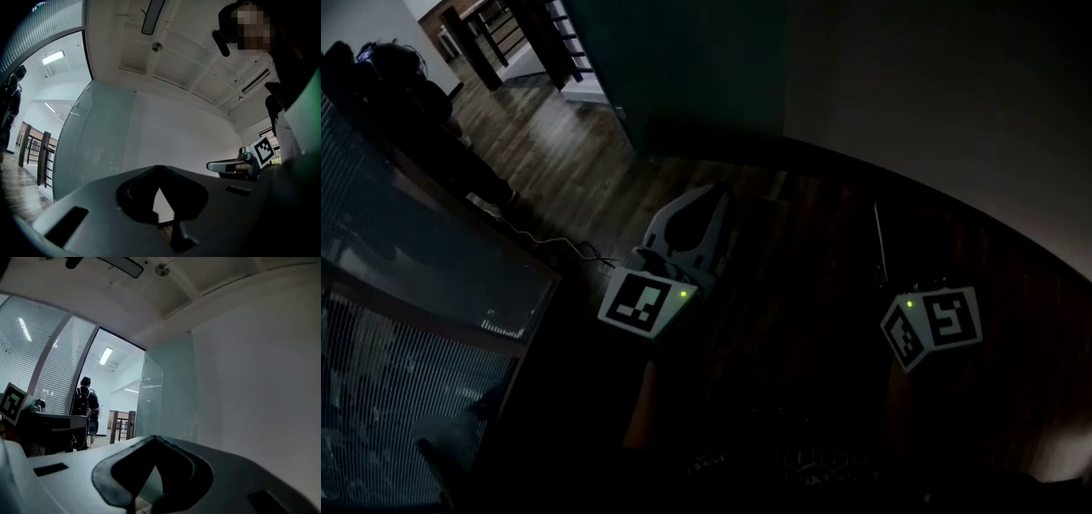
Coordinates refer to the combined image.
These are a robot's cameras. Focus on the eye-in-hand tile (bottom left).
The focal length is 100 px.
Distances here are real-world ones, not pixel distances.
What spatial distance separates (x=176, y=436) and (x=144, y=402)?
0.668 m

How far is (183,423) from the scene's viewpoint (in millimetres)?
1016

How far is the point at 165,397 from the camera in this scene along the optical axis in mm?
1252

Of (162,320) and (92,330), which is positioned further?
(162,320)

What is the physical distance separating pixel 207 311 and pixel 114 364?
172.27 inches

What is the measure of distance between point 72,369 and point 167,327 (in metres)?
2.238

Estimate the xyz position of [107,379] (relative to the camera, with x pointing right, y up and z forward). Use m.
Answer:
(-2.587, 0.314, 4.534)

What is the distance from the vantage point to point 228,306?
4.225 ft

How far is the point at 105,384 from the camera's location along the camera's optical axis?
4.418 meters

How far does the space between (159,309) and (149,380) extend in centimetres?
212.6

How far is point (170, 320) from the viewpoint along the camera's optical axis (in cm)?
231.8

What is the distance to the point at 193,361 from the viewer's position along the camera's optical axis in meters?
1.136

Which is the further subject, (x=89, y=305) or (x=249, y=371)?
(x=89, y=305)

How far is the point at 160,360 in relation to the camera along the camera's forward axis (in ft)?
4.895

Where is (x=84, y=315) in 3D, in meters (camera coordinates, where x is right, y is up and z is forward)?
(-1.095, 1.024, 1.061)

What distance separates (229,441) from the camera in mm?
751

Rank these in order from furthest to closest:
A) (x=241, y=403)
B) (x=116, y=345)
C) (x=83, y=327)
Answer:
(x=116, y=345), (x=83, y=327), (x=241, y=403)
